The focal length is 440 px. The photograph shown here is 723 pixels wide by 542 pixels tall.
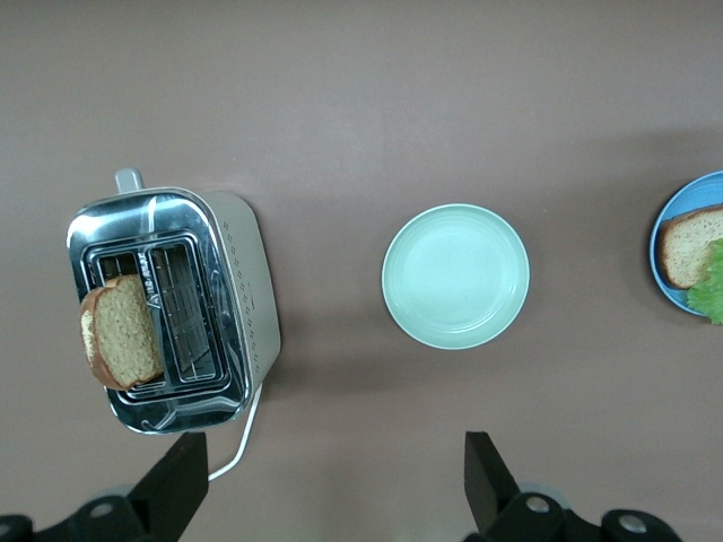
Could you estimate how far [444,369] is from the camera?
2.076ft

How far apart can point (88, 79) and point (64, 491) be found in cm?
60.5

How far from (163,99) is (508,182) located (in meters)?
0.47

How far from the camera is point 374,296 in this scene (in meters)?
0.62

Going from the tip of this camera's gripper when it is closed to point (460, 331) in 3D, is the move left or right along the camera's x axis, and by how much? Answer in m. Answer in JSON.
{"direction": "right", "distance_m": 0.144}

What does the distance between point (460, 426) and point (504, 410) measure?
69mm

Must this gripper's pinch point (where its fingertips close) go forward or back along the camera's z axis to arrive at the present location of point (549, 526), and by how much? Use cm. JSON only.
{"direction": "back", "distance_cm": 6.8}

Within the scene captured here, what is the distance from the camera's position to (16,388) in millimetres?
640

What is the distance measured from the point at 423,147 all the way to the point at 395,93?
0.257 ft

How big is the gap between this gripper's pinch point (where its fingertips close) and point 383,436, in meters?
0.52

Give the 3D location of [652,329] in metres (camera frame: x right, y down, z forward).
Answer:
(0.412, 0.076, 0.622)

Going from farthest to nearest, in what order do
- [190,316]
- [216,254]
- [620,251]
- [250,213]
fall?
1. [620,251]
2. [250,213]
3. [190,316]
4. [216,254]

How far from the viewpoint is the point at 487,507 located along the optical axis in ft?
0.40

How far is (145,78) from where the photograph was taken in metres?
0.57

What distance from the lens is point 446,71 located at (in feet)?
1.86

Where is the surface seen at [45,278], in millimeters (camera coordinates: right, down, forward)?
(-452, 3, 613)

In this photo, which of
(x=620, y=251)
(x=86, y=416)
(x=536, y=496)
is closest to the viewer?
(x=536, y=496)

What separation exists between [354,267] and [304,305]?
0.292 ft

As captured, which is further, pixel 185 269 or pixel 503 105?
pixel 503 105

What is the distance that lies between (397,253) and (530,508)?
49.9cm

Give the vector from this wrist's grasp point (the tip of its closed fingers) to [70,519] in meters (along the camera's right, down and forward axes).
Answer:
(-0.058, -0.005, -0.063)

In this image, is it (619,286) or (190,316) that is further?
(619,286)

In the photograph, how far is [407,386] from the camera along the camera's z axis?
2.090 ft

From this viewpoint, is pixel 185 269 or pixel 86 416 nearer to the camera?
pixel 185 269

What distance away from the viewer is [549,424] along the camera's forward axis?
646 mm

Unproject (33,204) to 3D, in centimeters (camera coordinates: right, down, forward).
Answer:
(-45.6, -9.8, 59.7)

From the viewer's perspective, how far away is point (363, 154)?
58.5 cm
